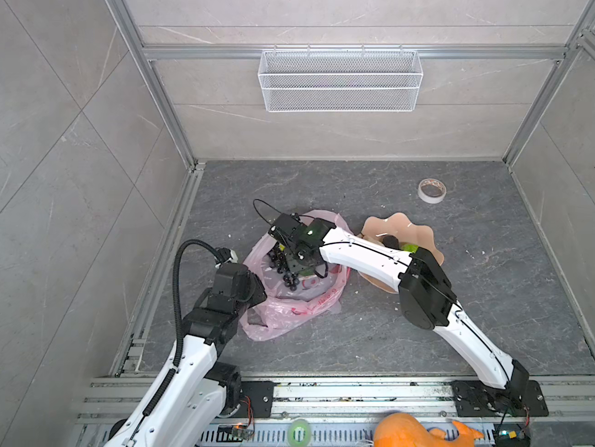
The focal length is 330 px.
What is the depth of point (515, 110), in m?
1.103
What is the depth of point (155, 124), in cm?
103.3
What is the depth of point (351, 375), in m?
0.804
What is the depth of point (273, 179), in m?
1.175
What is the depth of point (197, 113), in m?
1.104
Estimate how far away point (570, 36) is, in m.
0.906
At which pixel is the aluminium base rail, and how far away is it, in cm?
(103, 401), 76.3 cm
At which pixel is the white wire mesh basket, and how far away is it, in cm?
(289, 87), 89.4 cm
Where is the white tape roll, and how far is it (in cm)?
(422, 197), 110.9 cm
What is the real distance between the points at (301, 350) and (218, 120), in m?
0.766
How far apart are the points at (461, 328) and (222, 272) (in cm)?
45.6
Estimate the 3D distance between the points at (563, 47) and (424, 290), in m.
0.825
